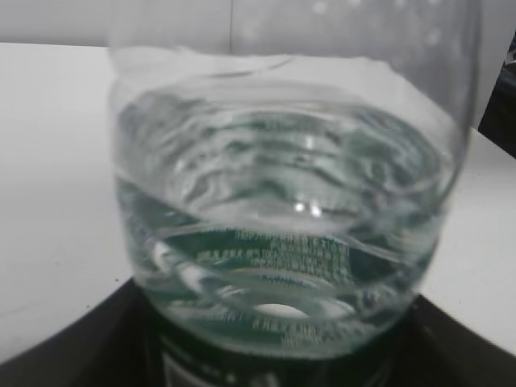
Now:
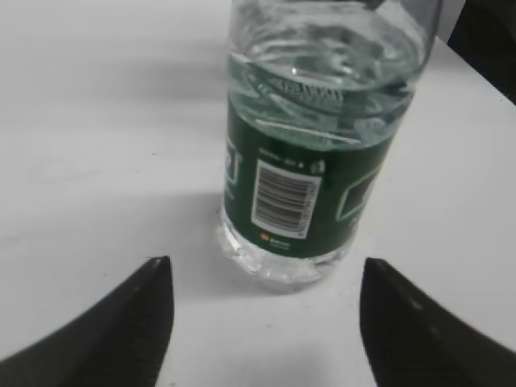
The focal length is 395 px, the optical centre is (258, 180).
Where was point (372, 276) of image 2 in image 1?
on the gripper
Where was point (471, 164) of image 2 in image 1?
out of view
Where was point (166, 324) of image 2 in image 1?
on the gripper
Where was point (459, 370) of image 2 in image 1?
on the gripper
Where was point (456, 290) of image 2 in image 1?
out of view
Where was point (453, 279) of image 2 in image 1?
out of view
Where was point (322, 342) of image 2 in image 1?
out of view
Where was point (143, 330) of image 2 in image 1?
on the gripper
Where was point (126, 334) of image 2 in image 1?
on the gripper
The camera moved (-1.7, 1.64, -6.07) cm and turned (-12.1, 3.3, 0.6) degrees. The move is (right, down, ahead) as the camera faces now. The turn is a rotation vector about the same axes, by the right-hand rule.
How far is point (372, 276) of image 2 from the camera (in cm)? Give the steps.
In image 1: it moves with the camera, so can't triangulate
Estimated depth ≈ 10.5 cm
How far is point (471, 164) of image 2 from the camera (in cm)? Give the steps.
In image 1: out of view, so can't triangulate
Estimated depth ≈ 24.4 cm
